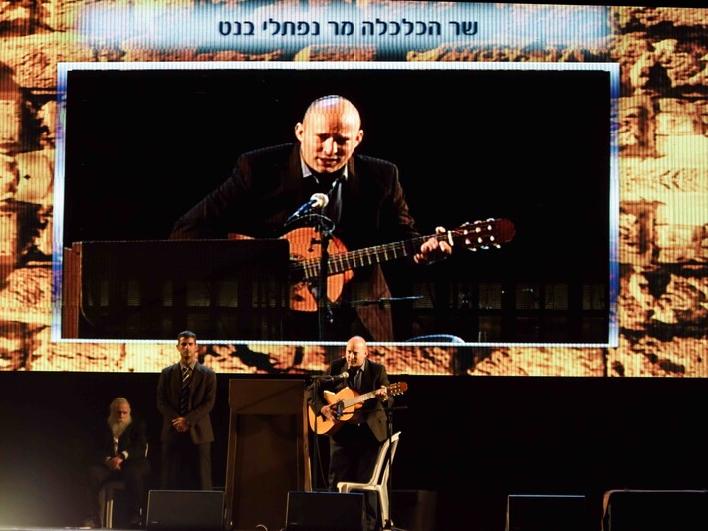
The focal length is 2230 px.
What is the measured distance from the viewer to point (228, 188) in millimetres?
15621

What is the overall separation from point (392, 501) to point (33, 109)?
147 inches

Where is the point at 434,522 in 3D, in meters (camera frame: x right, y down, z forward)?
(0.56, 1.78, 15.46)

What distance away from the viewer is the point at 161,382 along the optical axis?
1468cm

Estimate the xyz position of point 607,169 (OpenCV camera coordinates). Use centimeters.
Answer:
(176, -66, 1543)

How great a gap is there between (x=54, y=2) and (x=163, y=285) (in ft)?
6.99

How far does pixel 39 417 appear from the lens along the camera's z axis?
1612cm

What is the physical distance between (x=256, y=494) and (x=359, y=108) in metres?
2.98

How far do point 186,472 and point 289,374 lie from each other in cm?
101

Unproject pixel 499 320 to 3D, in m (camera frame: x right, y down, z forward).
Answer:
(1.00, 0.38, 15.37)

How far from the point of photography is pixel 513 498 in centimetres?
1231

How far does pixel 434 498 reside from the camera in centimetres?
1533

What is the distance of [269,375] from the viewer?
621 inches

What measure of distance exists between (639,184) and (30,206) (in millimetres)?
4250

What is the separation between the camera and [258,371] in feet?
50.7

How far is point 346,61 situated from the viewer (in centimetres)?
1559

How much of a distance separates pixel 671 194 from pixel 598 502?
2292 mm

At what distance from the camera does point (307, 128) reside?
15697 mm
